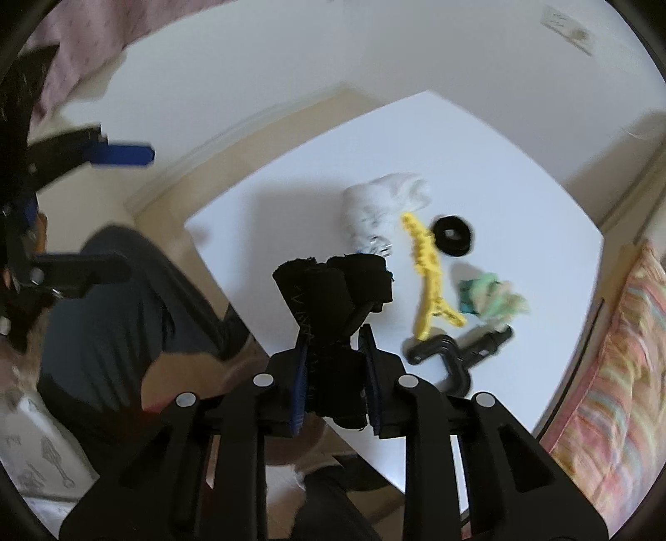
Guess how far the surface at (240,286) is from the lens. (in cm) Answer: 18.8
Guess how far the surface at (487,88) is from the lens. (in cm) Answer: 57.7
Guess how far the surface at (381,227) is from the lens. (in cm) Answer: 18.1
